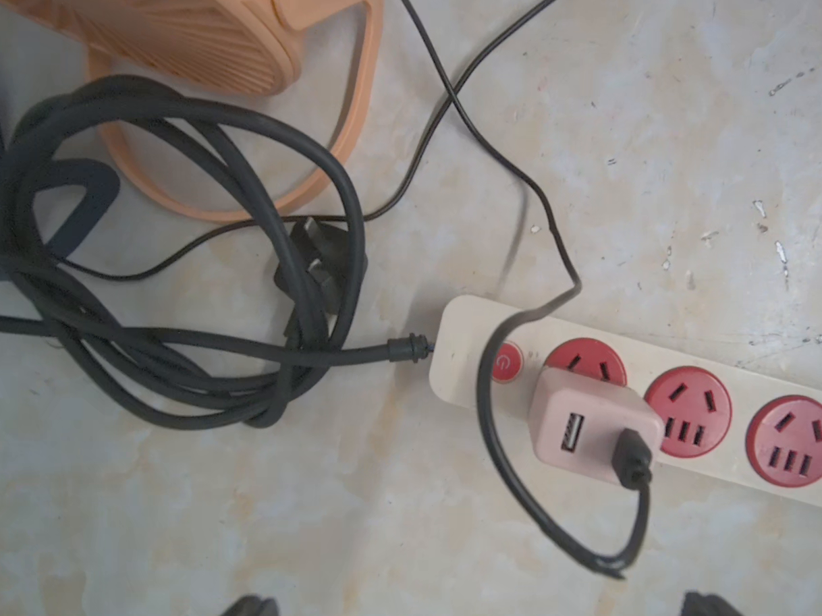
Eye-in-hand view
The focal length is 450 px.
Cropping steadily from the right border, which object starts losing pixels first: the long cream power strip near (740, 425) or the small pink plug block near (589, 434)? Answer: The long cream power strip
From the viewpoint of someone facing the lens, which side is the long cream power strip near (740, 425) on when compared to the small pink plug block near (589, 434), right or left? Answer: Left
